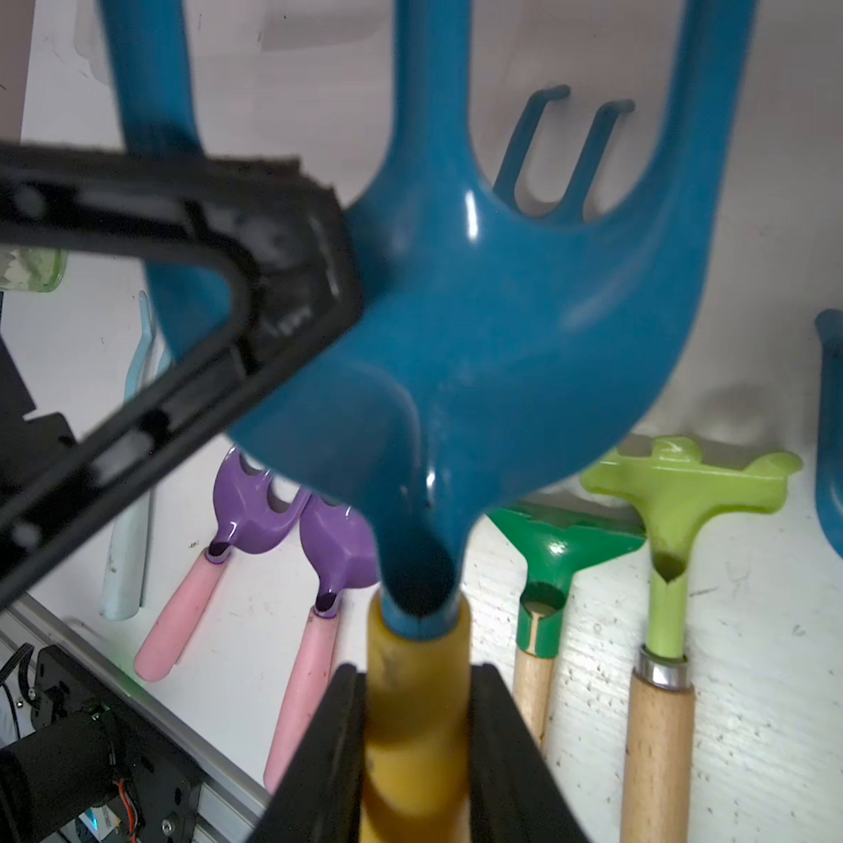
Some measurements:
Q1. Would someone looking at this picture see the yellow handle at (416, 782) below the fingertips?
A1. Yes.

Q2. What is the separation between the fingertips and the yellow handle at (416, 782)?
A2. 0.020 m.

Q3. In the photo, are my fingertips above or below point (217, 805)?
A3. Above.

